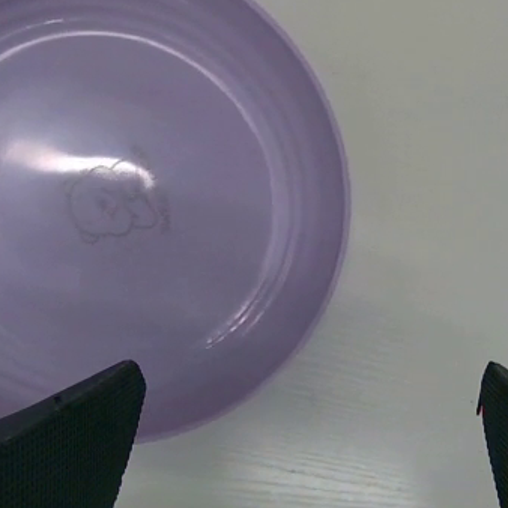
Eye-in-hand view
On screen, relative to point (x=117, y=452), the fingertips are higher.
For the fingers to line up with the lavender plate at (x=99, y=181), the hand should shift 93 mm left.
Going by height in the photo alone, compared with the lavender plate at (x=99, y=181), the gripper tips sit lower.
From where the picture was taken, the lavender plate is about 249 mm away.
